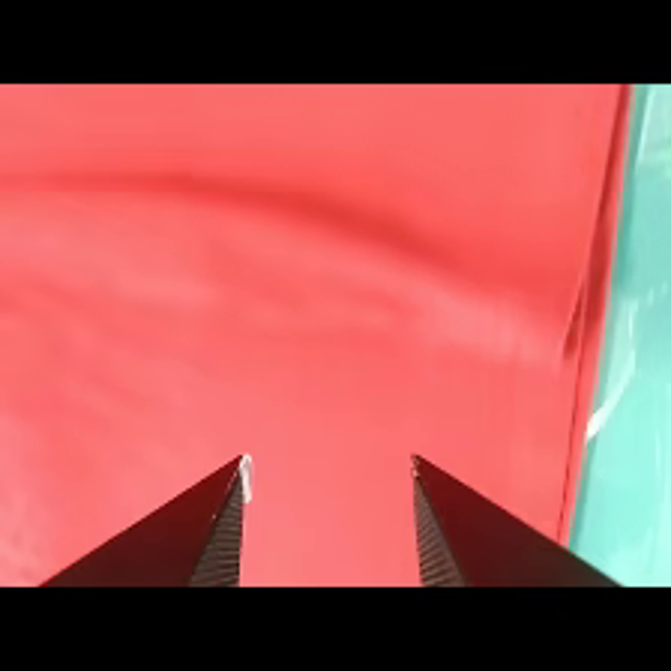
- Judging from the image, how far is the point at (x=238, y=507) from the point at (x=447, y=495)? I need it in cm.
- About 5 cm
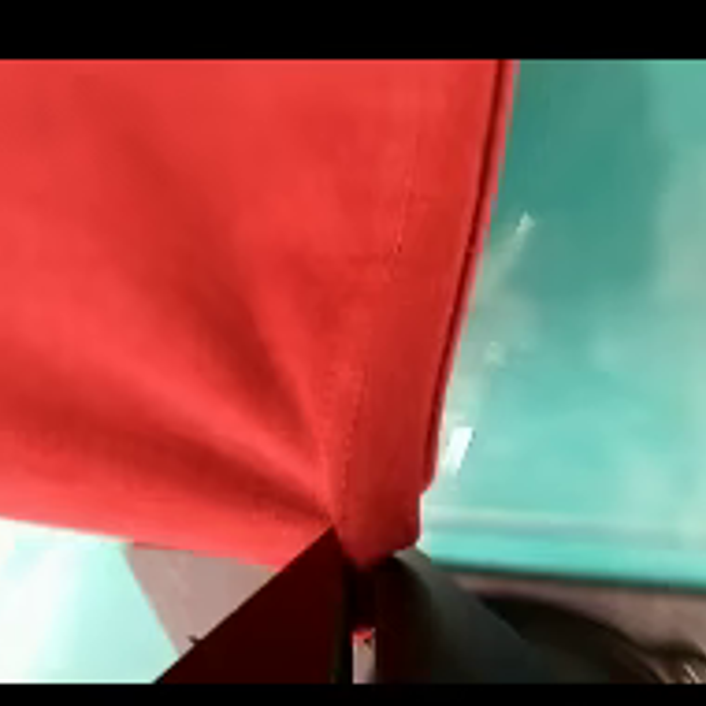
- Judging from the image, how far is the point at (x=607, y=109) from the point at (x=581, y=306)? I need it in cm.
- About 5 cm
